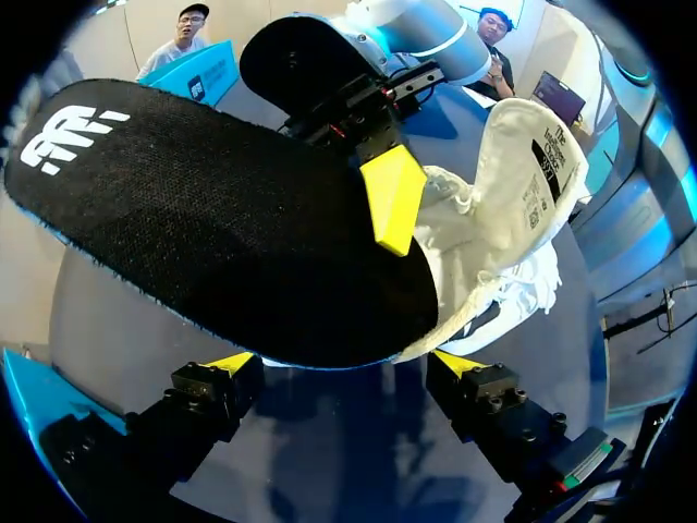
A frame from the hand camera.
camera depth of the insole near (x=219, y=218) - 4.5 cm
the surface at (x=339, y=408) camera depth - 15.1 cm
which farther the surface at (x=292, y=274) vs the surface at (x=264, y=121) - the surface at (x=264, y=121)
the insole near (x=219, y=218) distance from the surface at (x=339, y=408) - 16.0 cm
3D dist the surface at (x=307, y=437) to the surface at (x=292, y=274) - 15.3 cm
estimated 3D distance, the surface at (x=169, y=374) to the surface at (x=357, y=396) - 17.0 cm
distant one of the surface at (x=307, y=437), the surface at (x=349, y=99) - the surface at (x=307, y=437)
